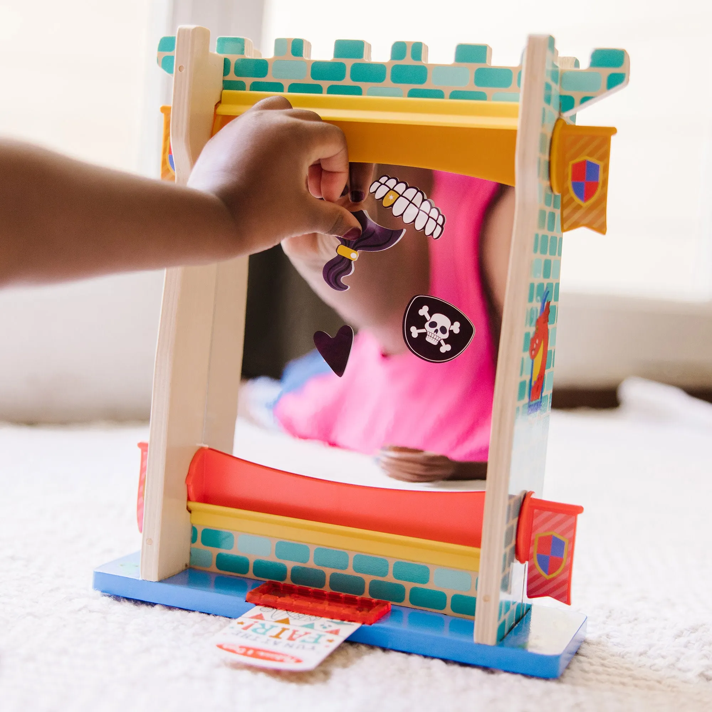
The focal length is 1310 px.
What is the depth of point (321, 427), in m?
0.867
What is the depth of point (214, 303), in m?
0.874
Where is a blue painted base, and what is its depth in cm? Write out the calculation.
Position in the image: (393, 630)
Edge pixels: (94, 576), (574, 651)
Apparent size = √((574 - 94)² + (651 - 576)²) = 486 px
Real size ≈ 29.2 cm
Distance from the camera = focal length · real size / apparent size = 1310 · 29.2 / 486 = 78.7 cm
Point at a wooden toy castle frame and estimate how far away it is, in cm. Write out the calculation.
Position in the image: (359, 515)
Edge pixels: (359, 640), (423, 47)
Apparent size = √((423 - 359)² + (640 - 47)²) = 596 px
Real size ≈ 36.8 cm
Distance from the camera = focal length · real size / apparent size = 1310 · 36.8 / 596 = 80.9 cm
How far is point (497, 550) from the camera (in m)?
0.758
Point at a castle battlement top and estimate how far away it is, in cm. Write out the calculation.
Position in the image: (403, 72)
Edge pixels: (157, 57), (627, 82)
Apparent size = √((627 - 157)² + (82 - 57)²) = 471 px
Real size ≈ 29.0 cm
Distance from the camera = focal length · real size / apparent size = 1310 · 29.0 / 471 = 80.7 cm
